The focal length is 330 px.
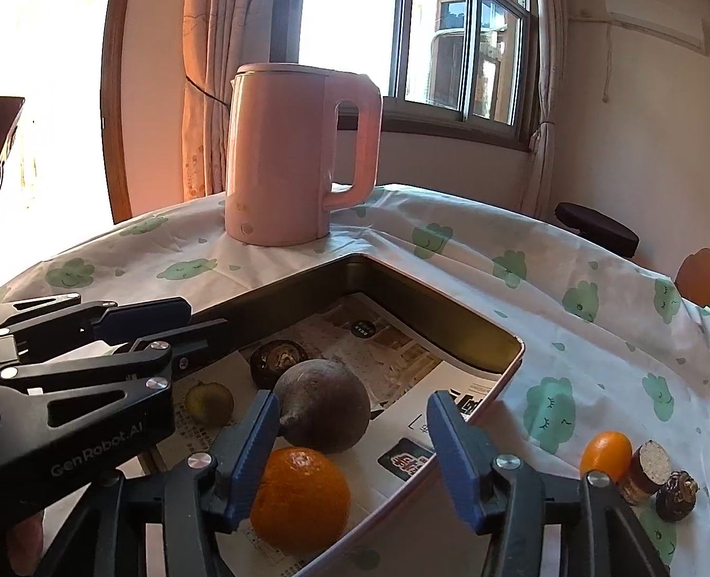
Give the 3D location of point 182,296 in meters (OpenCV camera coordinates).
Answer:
(-0.158, 0.005, 0.270)

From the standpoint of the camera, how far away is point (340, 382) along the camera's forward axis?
142 mm

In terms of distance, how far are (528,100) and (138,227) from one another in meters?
2.32

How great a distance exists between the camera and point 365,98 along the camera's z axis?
31.0cm

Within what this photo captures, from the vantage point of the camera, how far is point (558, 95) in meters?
1.61

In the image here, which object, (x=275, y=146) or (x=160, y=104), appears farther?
(x=160, y=104)

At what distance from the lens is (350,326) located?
0.25 meters

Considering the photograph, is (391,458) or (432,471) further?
(391,458)

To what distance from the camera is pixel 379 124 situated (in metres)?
0.33

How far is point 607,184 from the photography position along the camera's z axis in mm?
1701

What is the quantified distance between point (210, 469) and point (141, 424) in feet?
0.08

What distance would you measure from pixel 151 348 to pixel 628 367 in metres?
0.36

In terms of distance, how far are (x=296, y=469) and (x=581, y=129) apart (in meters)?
2.61

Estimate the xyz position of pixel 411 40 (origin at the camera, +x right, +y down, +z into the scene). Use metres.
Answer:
(0.267, -1.174, 1.188)

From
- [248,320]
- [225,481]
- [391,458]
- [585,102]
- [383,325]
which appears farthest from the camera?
[585,102]

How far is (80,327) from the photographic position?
11.3 centimetres

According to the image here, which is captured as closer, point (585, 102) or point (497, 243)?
point (497, 243)

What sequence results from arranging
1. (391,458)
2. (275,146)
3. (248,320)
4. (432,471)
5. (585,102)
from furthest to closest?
(585,102)
(275,146)
(248,320)
(391,458)
(432,471)

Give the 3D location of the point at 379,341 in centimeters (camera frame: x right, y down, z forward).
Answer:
(1.8, 3.8, 23.5)

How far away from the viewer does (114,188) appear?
0.77 meters

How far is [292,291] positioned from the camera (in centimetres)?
22.6

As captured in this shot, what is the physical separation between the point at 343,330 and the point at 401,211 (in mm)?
209

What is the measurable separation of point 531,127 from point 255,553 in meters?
2.45
